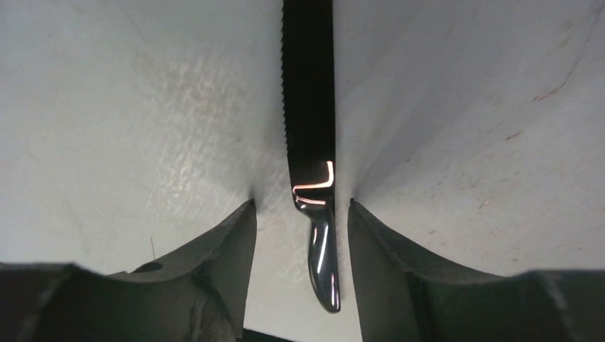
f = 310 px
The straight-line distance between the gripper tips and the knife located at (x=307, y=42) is 7.7 centimeters.
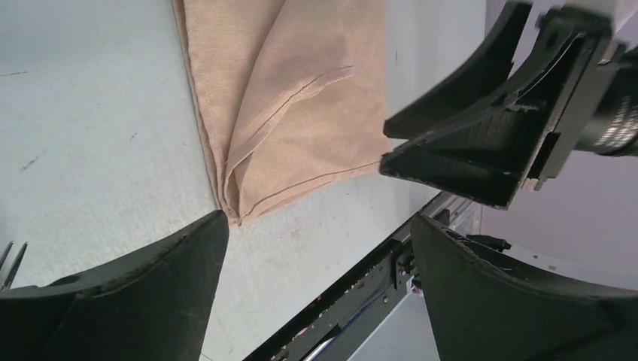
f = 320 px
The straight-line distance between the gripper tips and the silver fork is 19.6 centimeters.
